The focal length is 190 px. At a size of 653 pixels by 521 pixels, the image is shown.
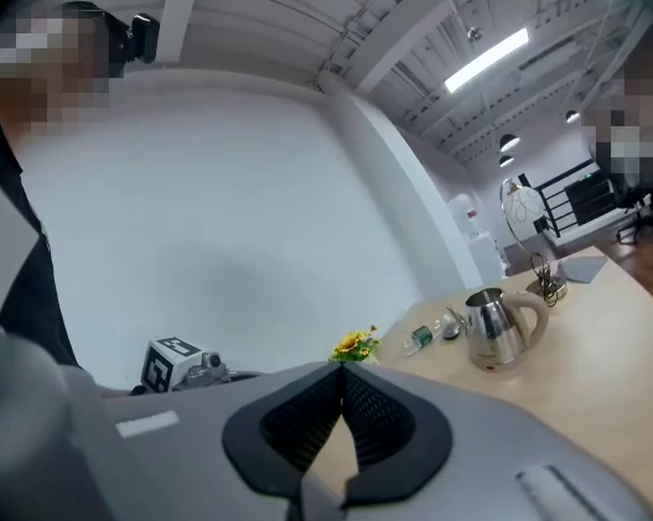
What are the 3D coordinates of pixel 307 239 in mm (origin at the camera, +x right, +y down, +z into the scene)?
(-88, -99, 879)

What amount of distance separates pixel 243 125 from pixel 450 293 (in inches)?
68.95

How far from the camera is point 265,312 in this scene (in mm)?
665

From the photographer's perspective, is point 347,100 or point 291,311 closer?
point 291,311

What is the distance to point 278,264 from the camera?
761 mm

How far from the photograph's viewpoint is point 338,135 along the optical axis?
141.7 cm

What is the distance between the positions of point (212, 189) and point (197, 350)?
726 mm

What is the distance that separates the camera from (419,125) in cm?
262.1

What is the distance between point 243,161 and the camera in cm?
85.7

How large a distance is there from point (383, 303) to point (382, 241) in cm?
40.9

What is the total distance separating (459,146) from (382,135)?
12.632ft

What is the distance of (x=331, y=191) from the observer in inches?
43.06

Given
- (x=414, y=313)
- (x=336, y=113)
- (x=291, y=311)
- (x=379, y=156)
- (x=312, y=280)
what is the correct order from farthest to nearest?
(x=336, y=113), (x=379, y=156), (x=414, y=313), (x=312, y=280), (x=291, y=311)

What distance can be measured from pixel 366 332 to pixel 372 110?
183.0cm

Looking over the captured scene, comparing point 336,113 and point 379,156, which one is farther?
point 336,113

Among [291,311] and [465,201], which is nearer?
[291,311]

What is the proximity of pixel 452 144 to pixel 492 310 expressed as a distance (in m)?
5.055

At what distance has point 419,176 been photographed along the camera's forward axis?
1.329m

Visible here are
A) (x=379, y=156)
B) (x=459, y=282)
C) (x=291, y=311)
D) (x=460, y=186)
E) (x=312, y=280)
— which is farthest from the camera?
(x=460, y=186)

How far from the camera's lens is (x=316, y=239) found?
2.971 feet

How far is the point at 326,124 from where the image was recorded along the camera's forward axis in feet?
4.564

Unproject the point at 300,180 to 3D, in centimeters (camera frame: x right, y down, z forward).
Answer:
(-14.8, -44.6, 100.2)

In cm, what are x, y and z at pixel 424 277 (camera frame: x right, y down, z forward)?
(72.7, 12.4, 127.3)
